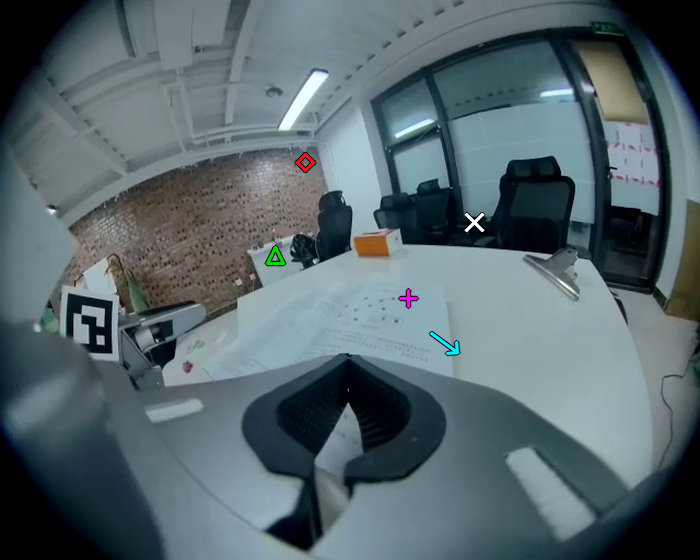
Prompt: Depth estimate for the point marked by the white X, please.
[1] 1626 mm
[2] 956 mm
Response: 1

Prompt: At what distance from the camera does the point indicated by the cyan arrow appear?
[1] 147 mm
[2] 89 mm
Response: 1

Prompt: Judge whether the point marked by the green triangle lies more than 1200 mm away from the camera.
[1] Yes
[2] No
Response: 1

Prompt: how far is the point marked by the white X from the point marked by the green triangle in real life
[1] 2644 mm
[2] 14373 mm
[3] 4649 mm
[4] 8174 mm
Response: 1

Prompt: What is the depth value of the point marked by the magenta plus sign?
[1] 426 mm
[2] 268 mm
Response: 2

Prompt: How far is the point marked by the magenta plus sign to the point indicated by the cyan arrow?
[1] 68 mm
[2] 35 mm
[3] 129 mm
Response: 3

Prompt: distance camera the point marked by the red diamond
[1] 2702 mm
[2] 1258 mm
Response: 1

